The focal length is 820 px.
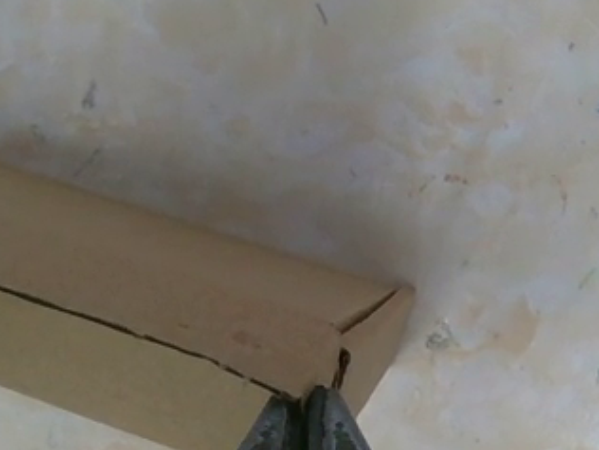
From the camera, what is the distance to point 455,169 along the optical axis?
10.98 inches

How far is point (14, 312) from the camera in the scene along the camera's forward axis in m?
0.162

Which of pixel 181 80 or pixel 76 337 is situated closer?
pixel 76 337

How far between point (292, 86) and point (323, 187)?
0.119ft

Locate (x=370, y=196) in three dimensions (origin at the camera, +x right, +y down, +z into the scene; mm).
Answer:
(25, -9, 286)

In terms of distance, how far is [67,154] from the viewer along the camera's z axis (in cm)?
31.3

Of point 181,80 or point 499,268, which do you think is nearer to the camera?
point 499,268

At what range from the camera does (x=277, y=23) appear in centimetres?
29.1

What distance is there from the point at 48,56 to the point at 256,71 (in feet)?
0.265

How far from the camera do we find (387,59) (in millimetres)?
282

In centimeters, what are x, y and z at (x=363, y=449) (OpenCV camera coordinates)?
(0.9, 3.1, 11.0)

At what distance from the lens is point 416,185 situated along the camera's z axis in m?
0.282

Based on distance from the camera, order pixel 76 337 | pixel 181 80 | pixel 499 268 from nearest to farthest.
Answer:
pixel 76 337, pixel 499 268, pixel 181 80

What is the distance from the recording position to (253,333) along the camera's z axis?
0.519 ft

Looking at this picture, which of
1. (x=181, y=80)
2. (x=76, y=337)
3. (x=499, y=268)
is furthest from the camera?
(x=181, y=80)

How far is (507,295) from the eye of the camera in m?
0.277

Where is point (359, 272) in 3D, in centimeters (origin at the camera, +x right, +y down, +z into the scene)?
(2.1, 1.7, 28.8)

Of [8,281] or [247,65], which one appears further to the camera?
[247,65]

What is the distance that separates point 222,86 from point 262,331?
155 millimetres

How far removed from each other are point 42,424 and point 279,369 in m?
0.207

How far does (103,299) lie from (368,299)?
0.350ft

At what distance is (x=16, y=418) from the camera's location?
0.325 metres

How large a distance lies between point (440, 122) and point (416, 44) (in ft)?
0.089
